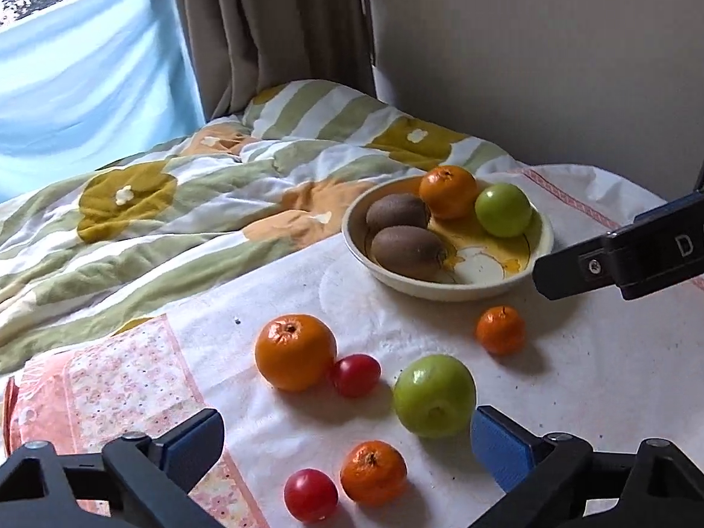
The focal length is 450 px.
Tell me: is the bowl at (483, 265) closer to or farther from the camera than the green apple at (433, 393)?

farther

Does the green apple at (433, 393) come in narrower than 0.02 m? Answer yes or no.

no

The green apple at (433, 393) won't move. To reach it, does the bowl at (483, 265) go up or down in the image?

down

